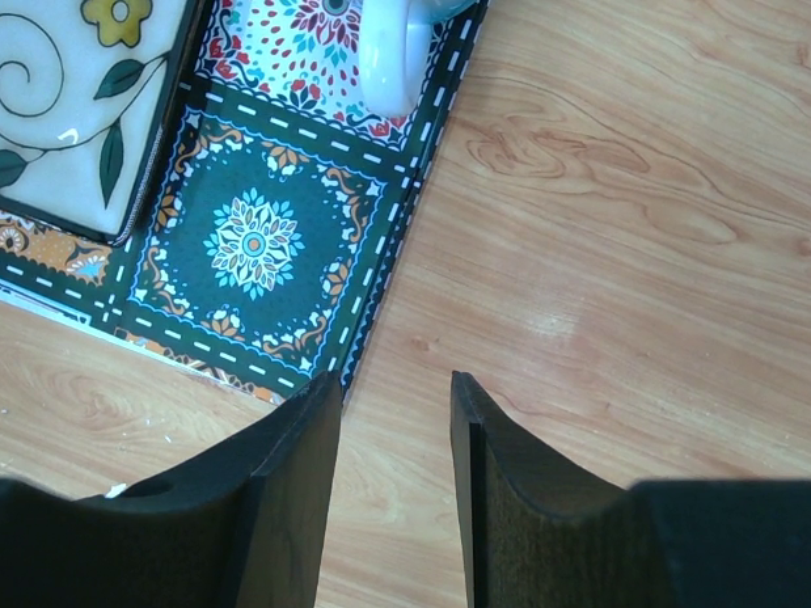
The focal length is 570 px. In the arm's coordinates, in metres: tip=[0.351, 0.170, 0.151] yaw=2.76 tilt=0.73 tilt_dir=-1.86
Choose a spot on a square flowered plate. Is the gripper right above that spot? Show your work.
Square flowered plate: at (22, 85)
Going straight down, the gripper lands at: (428, 313)
Offset right in the picture ≈ -0.188 m
Offset up in the picture ≈ 0.108 m
Picture right, in the arm's axes = (cos(yaw), sin(yaw)) = (cos(2.76), sin(2.76)) = (-0.928, 0.372)
Picture up, in the arm's axes = (-sin(yaw), cos(yaw)) = (-0.372, -0.928)
Move = offset right × picture right + offset up × picture up = -0.188 × (-0.928, 0.372) + 0.108 × (-0.372, -0.928) = (0.134, -0.170) m
Goal = tip + move = (0.351, 0.170) + (0.134, -0.170) = (0.485, 0.000) m
Distance to move = √(0.134² + (-0.170)²) = 0.216 m
Lined up (within 0.02 m)? 0.216 ≥ 0.02, so no
